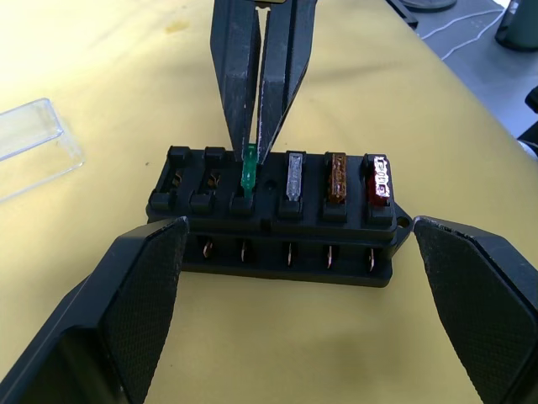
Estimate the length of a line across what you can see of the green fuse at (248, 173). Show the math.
Real size ≈ 2.1 cm
Edge pixels: (246, 196), (252, 143)
Size in the image = √((252 - 246)² + (196 - 143)²) = 53 px
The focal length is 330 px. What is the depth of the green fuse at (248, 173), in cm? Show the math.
Depth = focal length · real size / size in the image = 330 · 2.1 / 53 = 13.1 cm
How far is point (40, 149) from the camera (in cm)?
18.8
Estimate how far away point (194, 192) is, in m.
0.13
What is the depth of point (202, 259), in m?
0.13
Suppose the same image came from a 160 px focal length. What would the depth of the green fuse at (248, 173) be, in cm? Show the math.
Depth = focal length · real size / size in the image = 160 · 2.1 / 53 = 6.3 cm
